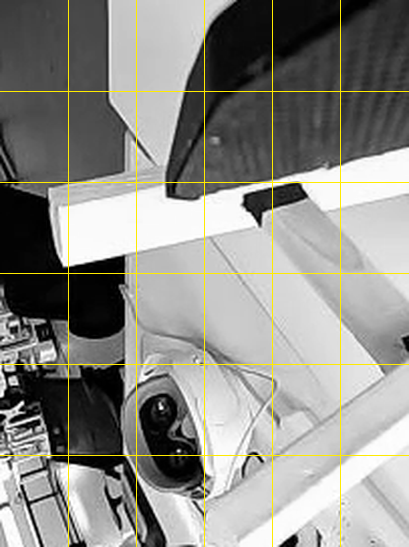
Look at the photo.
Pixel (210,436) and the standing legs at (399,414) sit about 47.6 centimeters from each other.
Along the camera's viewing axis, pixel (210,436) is 66.5 centimeters out.
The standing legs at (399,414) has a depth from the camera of 21.2 centimeters.
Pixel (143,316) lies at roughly 96.6 centimeters from the camera.
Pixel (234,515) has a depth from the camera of 18.5 centimeters.
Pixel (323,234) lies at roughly 29.0 centimeters from the camera.
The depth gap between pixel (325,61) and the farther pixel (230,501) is 12.0 centimeters.
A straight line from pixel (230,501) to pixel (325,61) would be 15.1 centimeters long.
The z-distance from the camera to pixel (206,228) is 32.0 centimeters.
